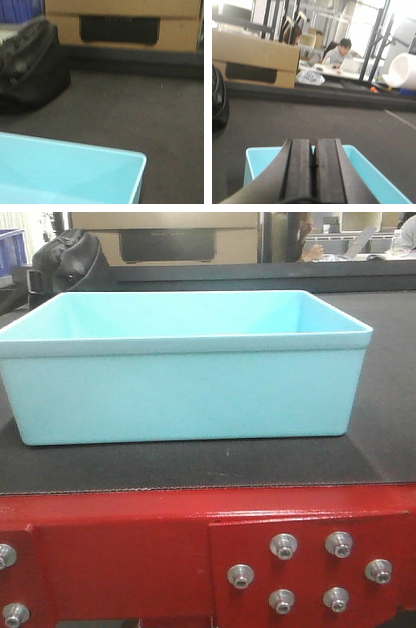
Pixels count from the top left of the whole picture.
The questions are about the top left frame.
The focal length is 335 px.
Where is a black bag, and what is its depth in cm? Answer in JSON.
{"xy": [22, 66], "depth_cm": 83.3}
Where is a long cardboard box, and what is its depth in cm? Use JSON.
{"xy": [124, 18], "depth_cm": 107.7}
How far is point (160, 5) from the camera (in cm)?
101.8
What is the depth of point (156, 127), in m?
0.780
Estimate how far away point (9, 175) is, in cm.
57.7
